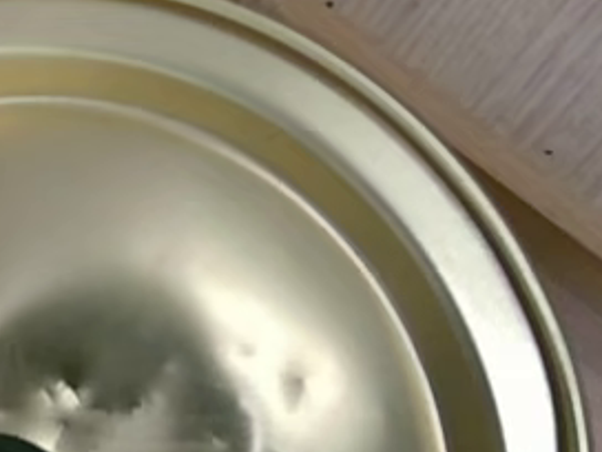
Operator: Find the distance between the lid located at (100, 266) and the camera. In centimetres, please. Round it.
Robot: Looks like 13 centimetres.
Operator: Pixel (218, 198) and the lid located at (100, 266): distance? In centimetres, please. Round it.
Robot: 2 centimetres
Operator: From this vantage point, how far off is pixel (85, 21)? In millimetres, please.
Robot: Approximately 135 millimetres.
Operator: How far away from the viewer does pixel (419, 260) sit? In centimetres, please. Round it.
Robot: 13 centimetres or so.
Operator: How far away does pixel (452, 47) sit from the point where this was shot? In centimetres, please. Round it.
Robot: Roughly 21 centimetres from the viewpoint.
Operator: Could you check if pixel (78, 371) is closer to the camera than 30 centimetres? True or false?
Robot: true
